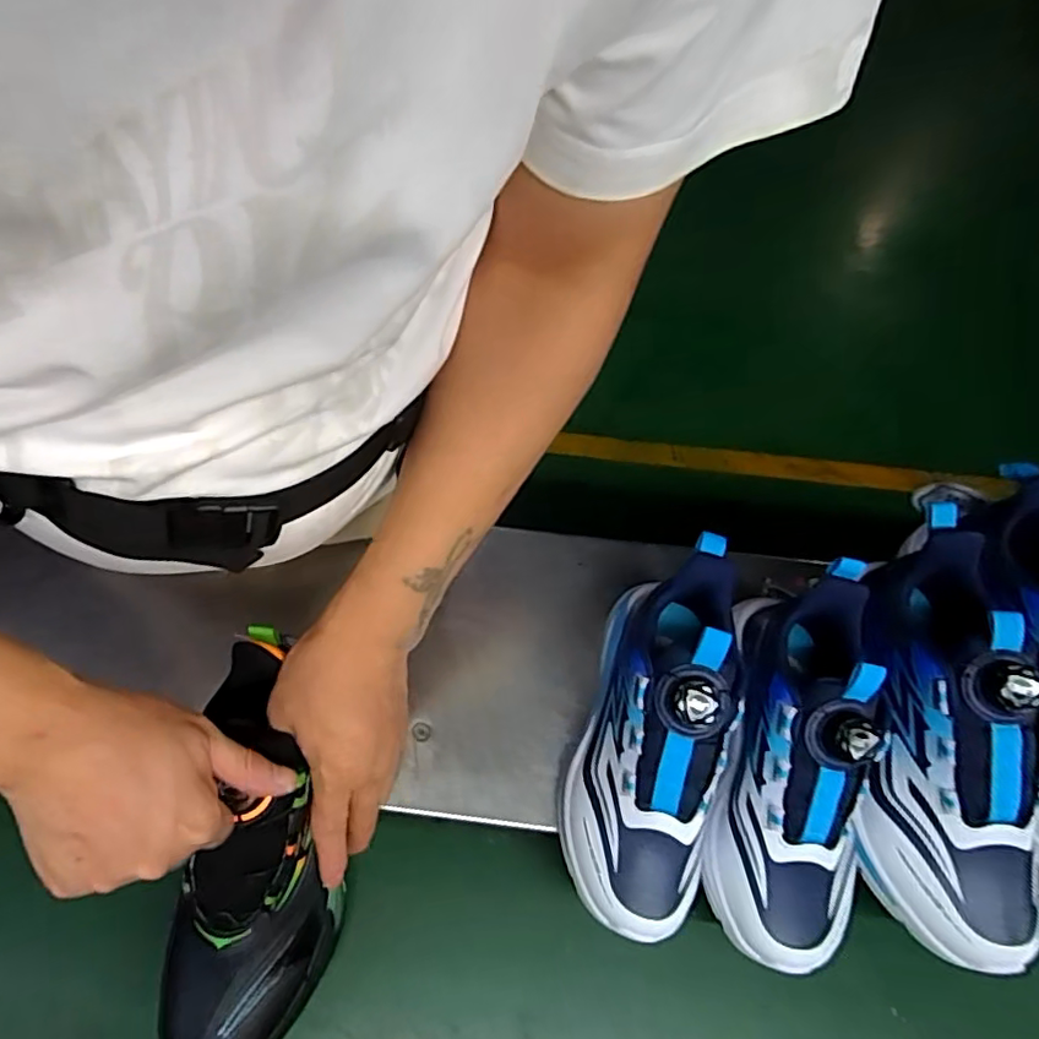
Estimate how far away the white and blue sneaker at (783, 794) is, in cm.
45.0
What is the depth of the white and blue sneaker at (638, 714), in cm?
44.8
